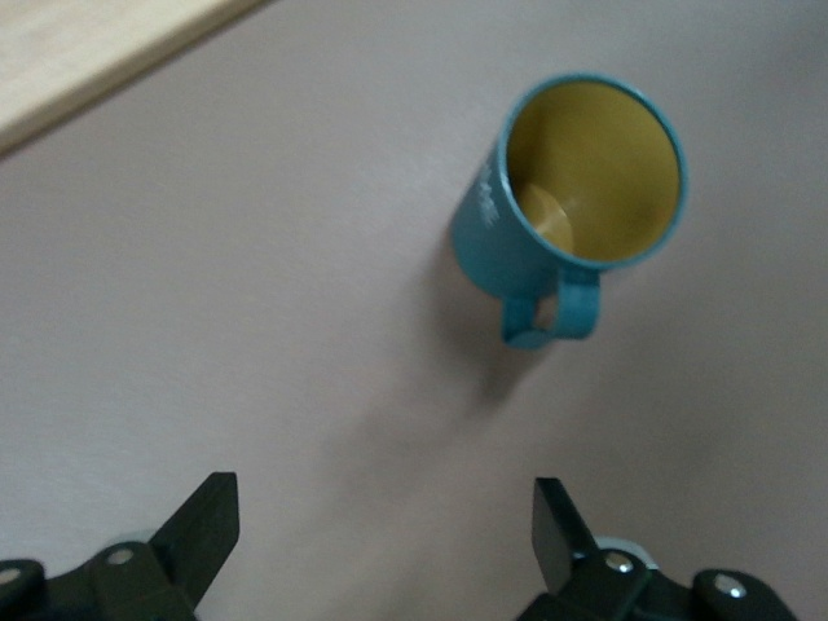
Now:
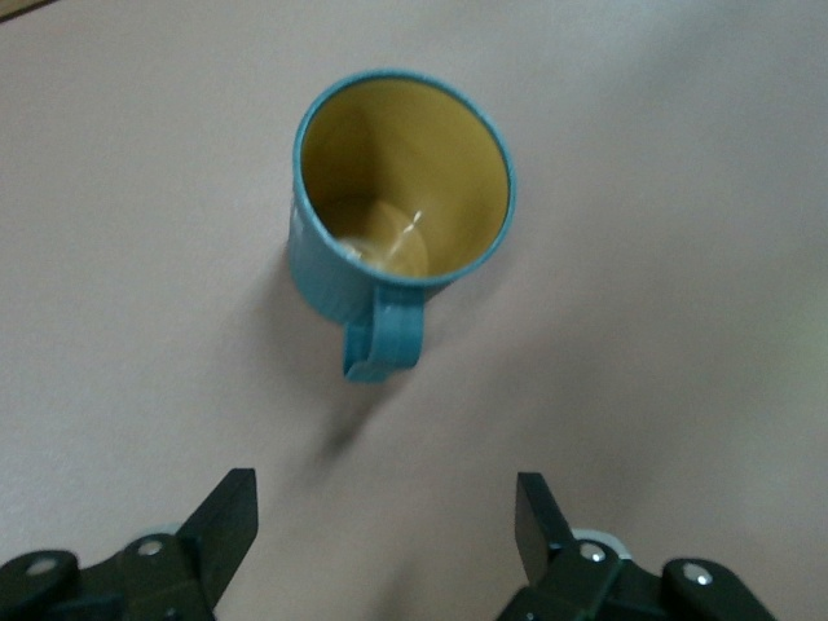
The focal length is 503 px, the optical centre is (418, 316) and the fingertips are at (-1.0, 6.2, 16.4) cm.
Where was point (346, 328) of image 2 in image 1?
[505, 302]
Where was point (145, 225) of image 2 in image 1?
[331, 206]
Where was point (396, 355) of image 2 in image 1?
[576, 327]
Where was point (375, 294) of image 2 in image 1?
[559, 273]
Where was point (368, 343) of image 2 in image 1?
[529, 316]
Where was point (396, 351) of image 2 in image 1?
[575, 323]
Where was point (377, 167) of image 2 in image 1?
[536, 155]
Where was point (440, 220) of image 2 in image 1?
[593, 205]
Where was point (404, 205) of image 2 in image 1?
[555, 189]
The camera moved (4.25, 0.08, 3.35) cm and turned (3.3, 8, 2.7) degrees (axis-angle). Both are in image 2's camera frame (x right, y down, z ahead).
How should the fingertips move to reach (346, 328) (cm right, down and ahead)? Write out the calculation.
In image 1: (505, 302)
Lens distortion: small
Corrected for the turn = (505, 302) rotated by (-3.3, -8, -2.7) degrees = (434, 329)
Shift in x = 434 - 346 = 88 px
Pixels from centre = 434 - 418 = 16 px
Depth = (focal length · move right - pixels from centre · move ahead) / shift = (503 · 4.25 - 16 · 3.35) / 88 = (2137.75 - 53.6) / 88 = 2084.15 / 88 = 23.7 cm
Right of the camera = (x - centre x) · depth / focal length = (346 - 418) · 23.7 / 503 = -3.4 cm
Down from the camera = (y - centre y) · depth / focal length = (328 - 316) · 23.7 / 503 = 0.6 cm
Offset = (right, down, depth) - fingertips = (-3.4, 0.6, 23.7) - (-1.0, 6.2, 16.4) = (-2.4, -5.6, 7.3) cm
Is that point where the fingertips would close? no
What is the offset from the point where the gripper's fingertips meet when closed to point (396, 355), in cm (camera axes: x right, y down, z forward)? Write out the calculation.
In image 1: (576, 327)
Lens distortion: small
Corrected for the turn = (576, 327) rotated by (-3.3, -8, -2.7) degrees = (503, 350)
Shift in x = 503 - 396 = 107 px
Pixels from centre = 503 - 418 = 85 px
Depth = (focal length · move right - pixels from centre · move ahead) / shift = (503 · 4.25 - 85 · 3.35) / 107 = (2137.75 - 284.75) / 107 = 1853 / 107 = 17.3 cm
Right of the camera = (x - centre x) · depth / focal length = (396 - 418) · 17.3 / 503 = -0.8 cm
Down from the camera = (y - centre y) · depth / focal length = (355 - 316) · 17.3 / 503 = 1.3 cm
Offset = (right, down, depth) - fingertips = (-0.8, 1.3, 17.3) - (-1.0, 6.2, 16.4) = (0.2, -4.9, 0.9) cm
Is that point where the fingertips would close? no
